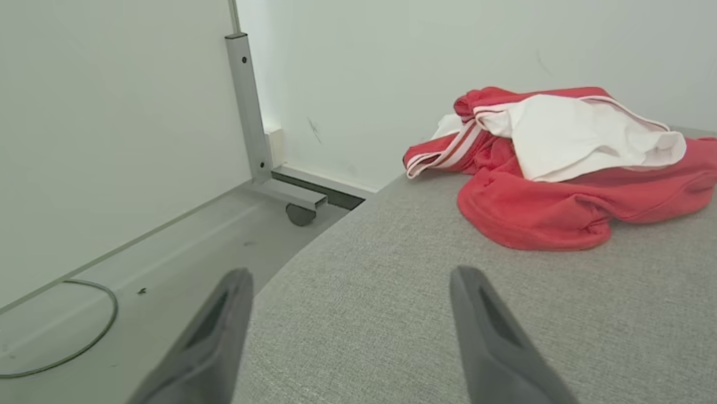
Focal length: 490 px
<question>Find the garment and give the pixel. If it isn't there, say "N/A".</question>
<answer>(569, 169)</answer>
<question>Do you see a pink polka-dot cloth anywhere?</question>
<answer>No</answer>
